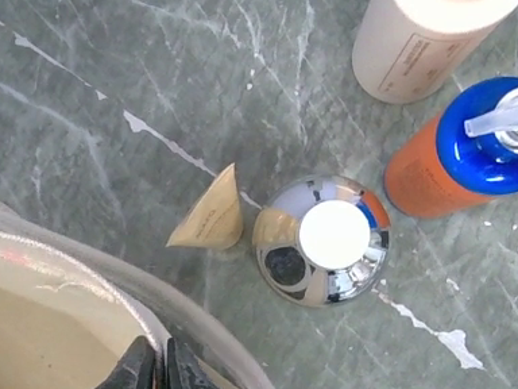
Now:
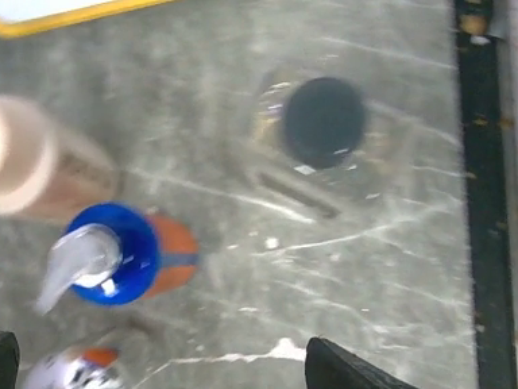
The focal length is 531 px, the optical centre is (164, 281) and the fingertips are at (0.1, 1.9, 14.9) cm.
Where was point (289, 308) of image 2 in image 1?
[488, 311]
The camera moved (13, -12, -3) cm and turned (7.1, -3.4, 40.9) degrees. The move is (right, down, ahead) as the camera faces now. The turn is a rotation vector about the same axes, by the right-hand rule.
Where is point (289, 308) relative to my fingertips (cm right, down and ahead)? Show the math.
Same point in image 1: (488, 311)
Lens distortion: small
With the camera's turn undone = (488, 311) rotated by (-7.1, 3.4, -40.9) degrees = (487, 137)
Shift in x = 487 - 289 = 198 px
Pixels from centre = 487 - 164 = 323 px
Depth = (focal length * move right - pixels from centre * move ahead) / shift = (531 * 13 - 323 * (-3)) / 198 = (6903 - (-969)) / 198 = 7872 / 198 = 39.8 cm
Right of the camera = (x - centre x) * depth / focal length = (289 - 164) * 39.8 / 531 = 9.4 cm
Down from the camera = (y - centre y) * depth / focal length = (308 - 281) * 39.8 / 531 = 2.0 cm
Offset = (right, down, depth) - fingertips = (9.4, 2.0, 39.8) - (0.1, 1.9, 14.9) = (9.3, 0.1, 24.9) cm
Is that point where the fingertips would close? no
